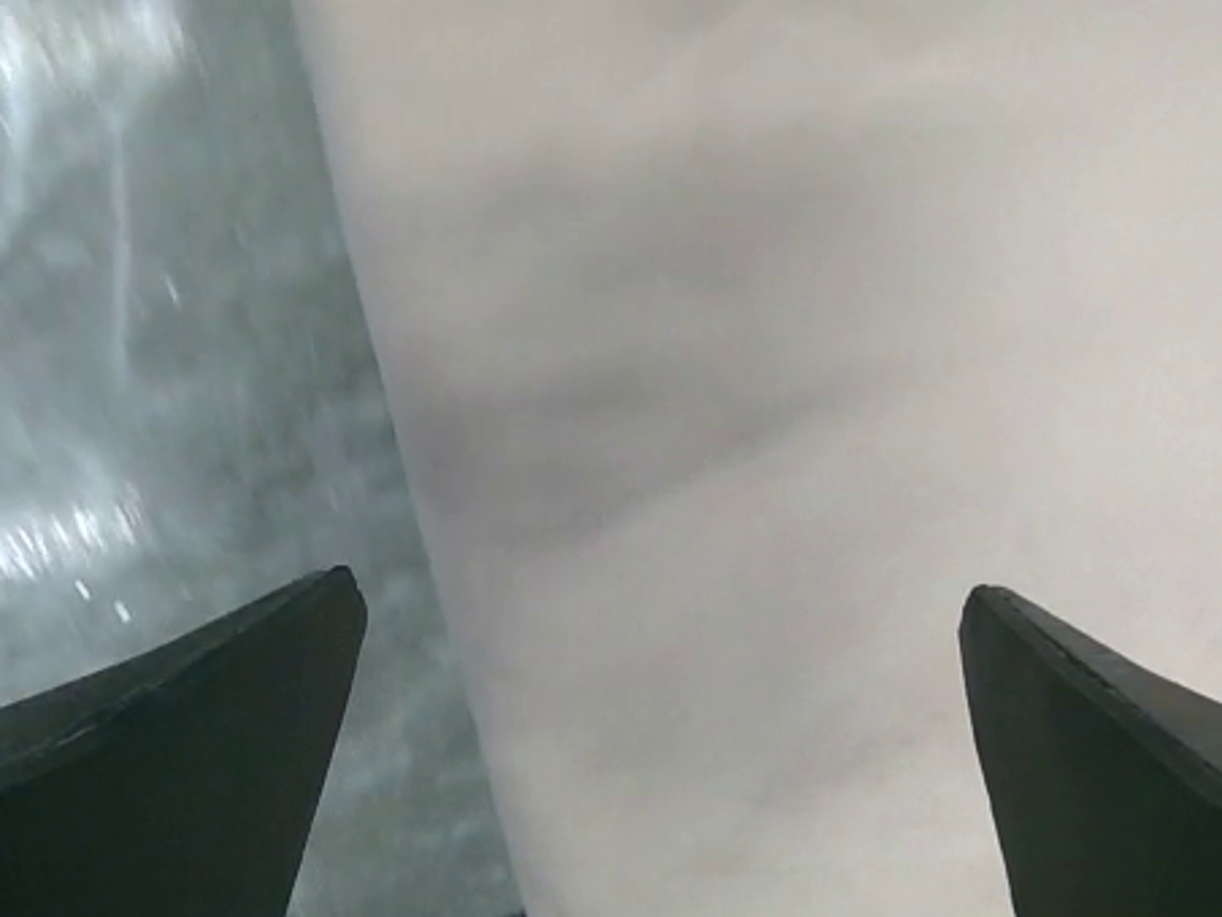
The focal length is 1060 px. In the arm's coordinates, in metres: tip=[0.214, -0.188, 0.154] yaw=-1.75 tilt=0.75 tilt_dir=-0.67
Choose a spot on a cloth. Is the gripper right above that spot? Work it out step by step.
Cloth: at (874, 215)
Spot straight below the gripper: (510, 467)
Offset right in the image ≈ 0.088 m
Offset up in the image ≈ 0.054 m
Image right, in the arm's axes = (cos(yaw), sin(yaw)) = (cos(-1.75), sin(-1.75)) = (-0.178, -0.984)
Image up, in the arm's axes = (-sin(yaw), cos(yaw)) = (0.984, -0.178)
Move = offset right * image right + offset up * image up = 0.088 * (-0.178, -0.984) + 0.054 * (0.984, -0.178) = (0.037, -0.096) m
Target = tip + move = (0.214, -0.188) + (0.037, -0.096) = (0.251, -0.284) m
Distance to move = sqrt(0.037^2 + (-0.096)^2) = 0.103 m
Lined up (within 0.02 m)? 0.103 >= 0.02, so no
